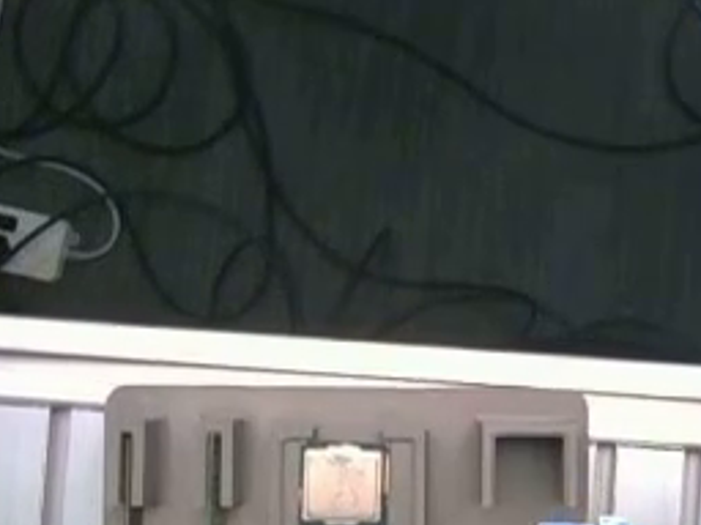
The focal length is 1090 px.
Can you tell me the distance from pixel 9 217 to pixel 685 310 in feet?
2.65

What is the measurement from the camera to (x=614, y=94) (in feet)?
4.30

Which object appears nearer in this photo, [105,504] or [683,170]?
[105,504]

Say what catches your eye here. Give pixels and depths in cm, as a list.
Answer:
- cpu chip [340, 485]: 45.2 cm

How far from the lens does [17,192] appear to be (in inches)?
54.31

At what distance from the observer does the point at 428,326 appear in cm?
130.0

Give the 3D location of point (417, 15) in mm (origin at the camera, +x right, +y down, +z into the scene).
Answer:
(85, -299, 1348)

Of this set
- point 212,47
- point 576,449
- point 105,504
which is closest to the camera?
point 576,449

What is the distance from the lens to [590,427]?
465 mm

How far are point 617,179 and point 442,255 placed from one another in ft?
0.76

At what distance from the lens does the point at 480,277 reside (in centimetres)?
130.1

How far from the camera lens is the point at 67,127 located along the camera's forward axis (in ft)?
4.54

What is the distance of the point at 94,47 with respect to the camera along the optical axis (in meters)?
1.39

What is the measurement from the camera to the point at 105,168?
4.497ft

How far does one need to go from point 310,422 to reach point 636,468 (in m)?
0.14

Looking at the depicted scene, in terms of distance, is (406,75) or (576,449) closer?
(576,449)

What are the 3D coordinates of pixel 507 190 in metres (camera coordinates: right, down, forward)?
(0.191, -0.088, 1.311)

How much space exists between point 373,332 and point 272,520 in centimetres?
85.3
